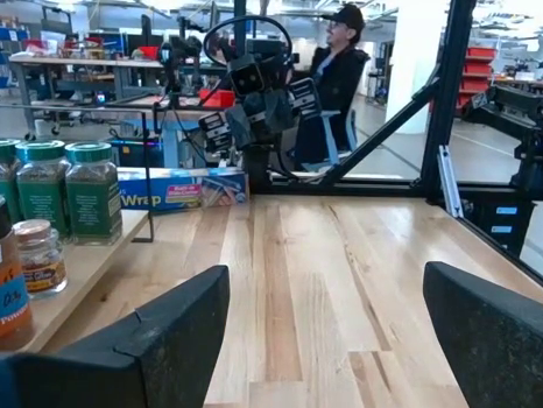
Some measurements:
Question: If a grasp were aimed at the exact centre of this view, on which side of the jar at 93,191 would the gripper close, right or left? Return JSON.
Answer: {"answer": "right"}

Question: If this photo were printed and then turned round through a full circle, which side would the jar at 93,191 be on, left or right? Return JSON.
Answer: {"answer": "left"}

